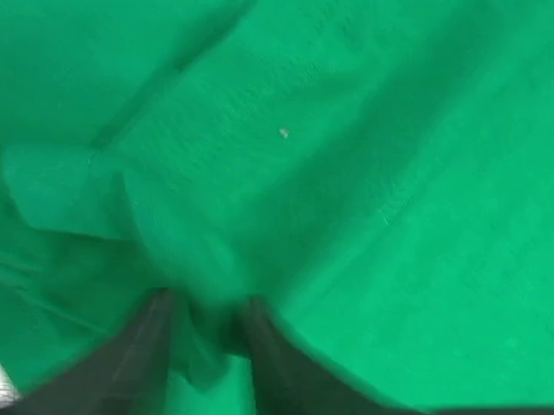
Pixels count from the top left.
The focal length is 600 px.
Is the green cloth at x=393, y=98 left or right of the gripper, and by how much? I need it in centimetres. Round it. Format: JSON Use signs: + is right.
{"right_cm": 5}

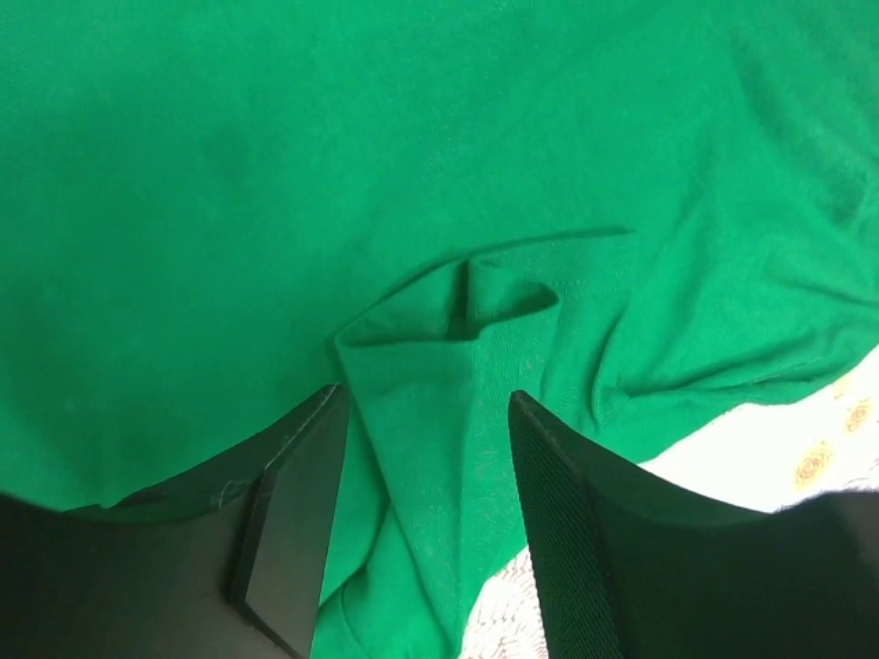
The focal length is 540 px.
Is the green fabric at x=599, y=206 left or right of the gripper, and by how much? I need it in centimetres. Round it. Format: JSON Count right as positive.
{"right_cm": 6}

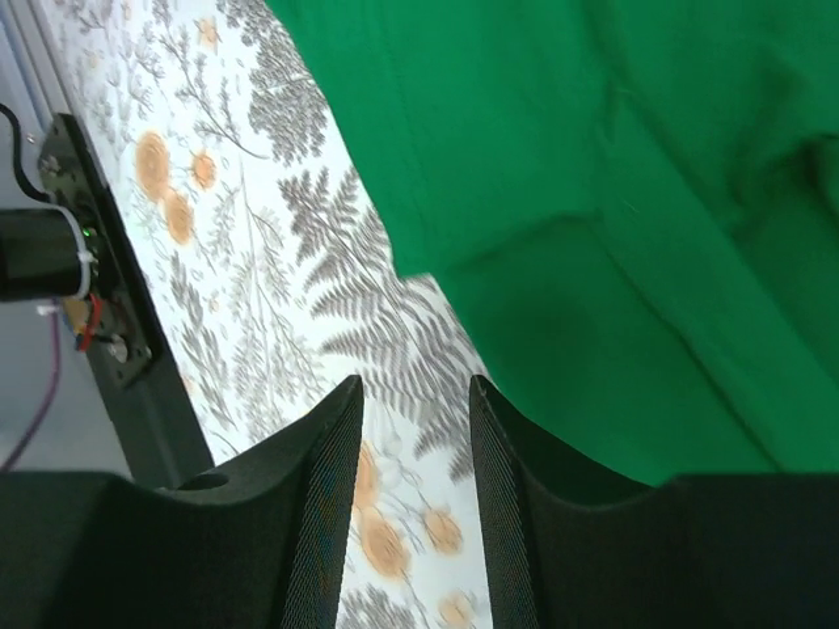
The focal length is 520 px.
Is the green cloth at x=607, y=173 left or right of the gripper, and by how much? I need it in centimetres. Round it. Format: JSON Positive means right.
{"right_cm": 5}

